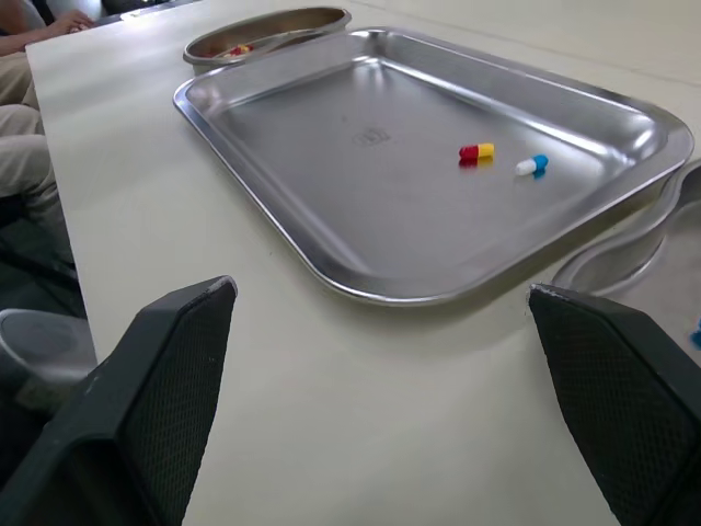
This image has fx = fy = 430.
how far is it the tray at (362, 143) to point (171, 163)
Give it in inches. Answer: 5.3 inches
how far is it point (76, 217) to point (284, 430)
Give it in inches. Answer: 8.1 inches
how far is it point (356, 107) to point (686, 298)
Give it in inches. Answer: 9.7 inches
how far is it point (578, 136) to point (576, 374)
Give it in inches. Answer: 8.7 inches
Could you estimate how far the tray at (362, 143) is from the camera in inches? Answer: 11.2 inches
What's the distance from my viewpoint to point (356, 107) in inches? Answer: 12.8 inches
